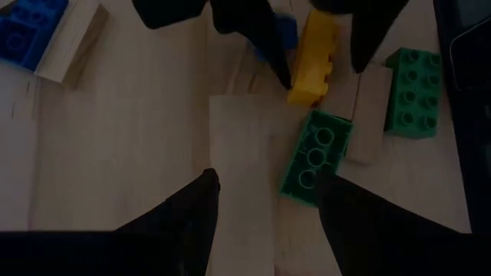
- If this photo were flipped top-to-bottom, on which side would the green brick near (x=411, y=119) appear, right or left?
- Right
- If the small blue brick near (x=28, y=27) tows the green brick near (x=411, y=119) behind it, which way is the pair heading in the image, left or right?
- Left
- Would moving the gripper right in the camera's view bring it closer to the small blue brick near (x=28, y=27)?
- No
